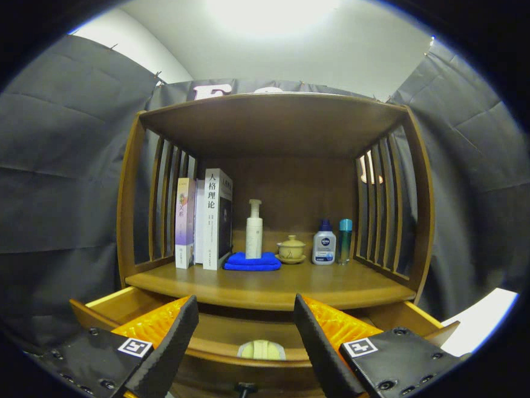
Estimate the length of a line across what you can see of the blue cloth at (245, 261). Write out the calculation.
Real span ≈ 12.3 cm
Opposite edges: (226, 261), (279, 261)
Span in pixels = 279 - 226 = 53 px
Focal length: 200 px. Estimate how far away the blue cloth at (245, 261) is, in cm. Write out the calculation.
Distance = focal length × real span / span in pixels = 200 × 12.3 / 53 = 46.4 cm
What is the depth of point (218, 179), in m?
0.445
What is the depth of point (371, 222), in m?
0.459
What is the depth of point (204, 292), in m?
0.305
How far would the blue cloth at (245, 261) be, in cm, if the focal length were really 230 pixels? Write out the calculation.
Distance = focal length × real span / span in pixels = 230 × 12.3 / 53 = 53.4 cm
